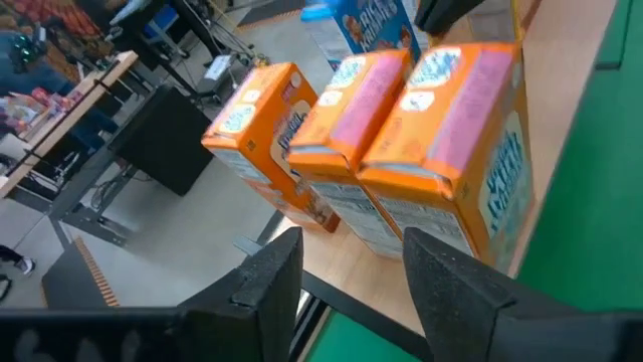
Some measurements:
[request] Determine whether the gripper is lined up with the blue cereal box located at (354, 26) to a tolerance of 4.1 centimetres.
[reply] no
[request] offset fingertips→the orange box located at (248, 135), gripper frame, all three axes
(in cm) Reply in plain English.
[reply] Move the gripper 6 centimetres to the left, 2 centimetres up and 10 centimetres forward.
[request] After going 23 centimetres forward, am I still short of the blue cereal box located at (354, 26)?
[reply] no
